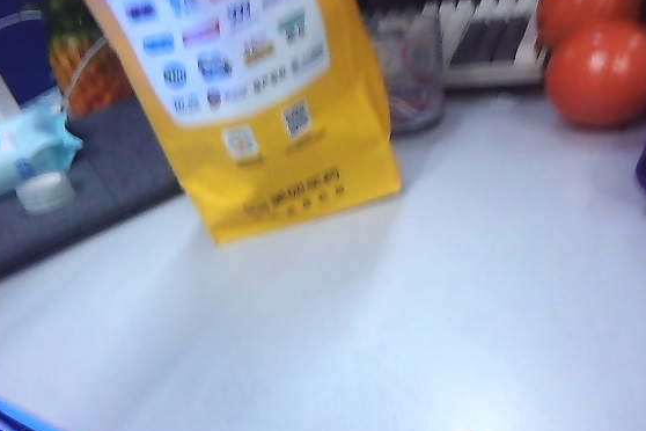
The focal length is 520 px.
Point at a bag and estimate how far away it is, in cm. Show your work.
Location: (250, 63)
Endpoints: (143, 106), (366, 35)
Size in pixels = √((366 - 143)² + (106 - 35)²) = 234 px
True size ≈ 15.7 cm
Distance = focal length × true size / size in pixels = 520 × 15.7 / 234 = 34.9 cm
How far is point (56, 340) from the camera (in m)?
0.369
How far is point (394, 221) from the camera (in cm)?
38.3
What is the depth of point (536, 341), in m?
0.270
